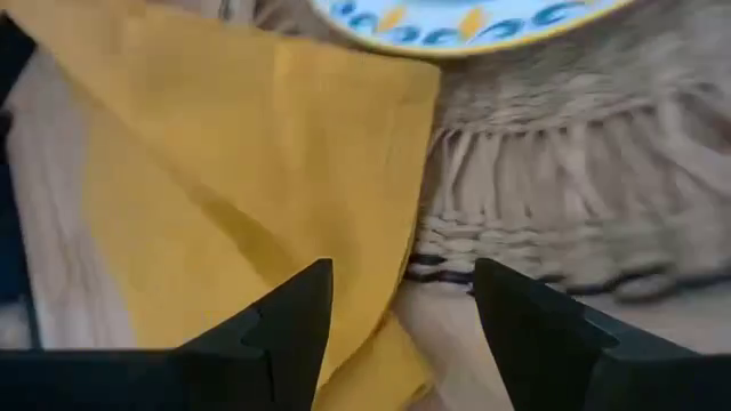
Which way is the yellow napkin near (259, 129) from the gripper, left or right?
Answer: Easy: left.
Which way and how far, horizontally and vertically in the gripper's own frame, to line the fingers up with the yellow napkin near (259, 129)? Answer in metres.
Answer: You'd move 0.063 metres to the left and 0.027 metres up.
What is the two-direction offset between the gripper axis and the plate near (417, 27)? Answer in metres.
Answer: The alignment correction needed for the plate near (417, 27) in the tool frame is 0.010 metres to the right and 0.071 metres up.
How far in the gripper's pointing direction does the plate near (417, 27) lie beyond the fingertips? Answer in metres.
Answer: 0.070 metres more.
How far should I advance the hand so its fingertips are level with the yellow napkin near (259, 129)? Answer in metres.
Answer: The yellow napkin near (259, 129): 0.088 metres.
